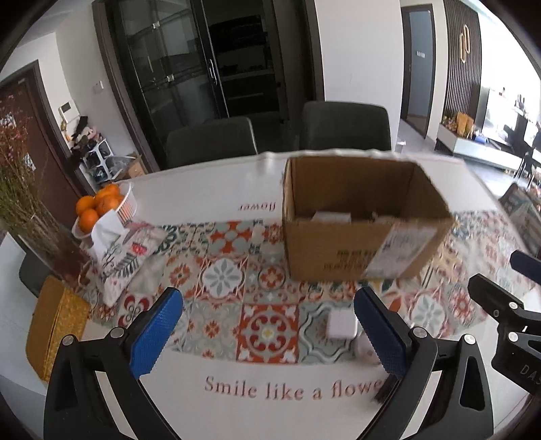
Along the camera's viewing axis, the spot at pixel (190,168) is sixty-seven centimetres out.
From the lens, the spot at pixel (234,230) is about forty-four centimetres away.
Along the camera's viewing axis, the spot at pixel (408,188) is thirty-two centimetres out.
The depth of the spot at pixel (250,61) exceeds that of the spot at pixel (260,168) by one hundred eighty-four centimetres.
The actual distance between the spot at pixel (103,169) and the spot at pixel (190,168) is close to one hundred forty-four centimetres.
